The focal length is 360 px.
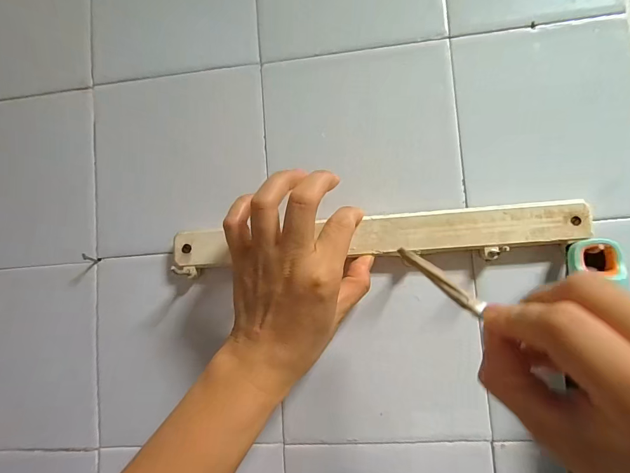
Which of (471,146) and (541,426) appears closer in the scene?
(541,426)

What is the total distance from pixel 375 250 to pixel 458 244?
61 mm

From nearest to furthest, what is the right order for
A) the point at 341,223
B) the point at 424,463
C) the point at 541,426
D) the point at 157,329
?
the point at 541,426 < the point at 341,223 < the point at 424,463 < the point at 157,329

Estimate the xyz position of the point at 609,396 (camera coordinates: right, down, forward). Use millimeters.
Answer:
(97, 53, 118)

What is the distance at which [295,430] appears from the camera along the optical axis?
279 mm

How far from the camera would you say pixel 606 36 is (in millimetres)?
269

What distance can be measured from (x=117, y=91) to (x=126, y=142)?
0.045m

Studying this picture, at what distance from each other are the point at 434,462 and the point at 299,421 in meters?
0.105

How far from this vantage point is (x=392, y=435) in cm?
26.9

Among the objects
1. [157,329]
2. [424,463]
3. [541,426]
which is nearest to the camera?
[541,426]

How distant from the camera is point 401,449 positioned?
269 mm

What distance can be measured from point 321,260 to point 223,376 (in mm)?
94

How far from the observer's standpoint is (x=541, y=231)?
256mm

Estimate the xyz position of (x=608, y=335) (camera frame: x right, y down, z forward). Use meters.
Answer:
(0.101, 0.034, 0.123)

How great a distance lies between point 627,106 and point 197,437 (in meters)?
0.370

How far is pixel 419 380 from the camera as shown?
27.3 cm

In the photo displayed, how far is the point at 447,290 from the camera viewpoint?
0.196 metres

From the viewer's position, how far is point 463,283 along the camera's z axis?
0.273 m

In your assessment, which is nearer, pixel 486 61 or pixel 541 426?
pixel 541 426

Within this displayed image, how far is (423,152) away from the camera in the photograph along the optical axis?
0.286 metres

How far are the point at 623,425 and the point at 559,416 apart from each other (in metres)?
0.028

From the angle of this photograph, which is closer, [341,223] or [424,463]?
[341,223]

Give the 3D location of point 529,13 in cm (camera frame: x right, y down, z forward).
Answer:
(16.8, -17.4, 27.9)
